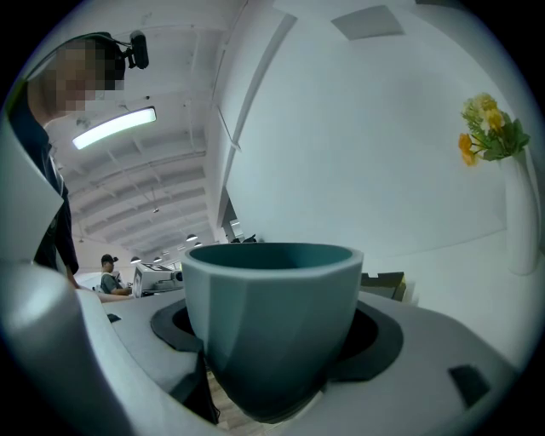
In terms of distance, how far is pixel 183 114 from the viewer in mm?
1499

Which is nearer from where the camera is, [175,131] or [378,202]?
[378,202]

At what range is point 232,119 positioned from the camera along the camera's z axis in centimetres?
106.9

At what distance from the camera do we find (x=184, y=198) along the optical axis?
4.105m

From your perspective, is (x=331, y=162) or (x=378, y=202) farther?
(x=331, y=162)

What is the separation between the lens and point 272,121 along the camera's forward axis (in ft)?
2.379

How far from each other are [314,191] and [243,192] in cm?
107.6

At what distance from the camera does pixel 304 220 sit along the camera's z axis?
80.5 cm

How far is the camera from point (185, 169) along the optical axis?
119.59 inches

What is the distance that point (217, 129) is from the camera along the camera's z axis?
58.20 inches

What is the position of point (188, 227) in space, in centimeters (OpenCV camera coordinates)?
(-401.6, 37.8, 544.0)

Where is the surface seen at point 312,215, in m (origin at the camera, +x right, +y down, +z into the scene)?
(0.231, -0.028, 0.732)

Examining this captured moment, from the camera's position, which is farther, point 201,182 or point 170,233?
point 170,233

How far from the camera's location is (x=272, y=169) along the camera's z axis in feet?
2.969

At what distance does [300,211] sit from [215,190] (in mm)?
2406

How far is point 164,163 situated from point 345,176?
3280 millimetres

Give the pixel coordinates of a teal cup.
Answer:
[270,320]

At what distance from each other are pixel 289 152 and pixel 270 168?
235 millimetres
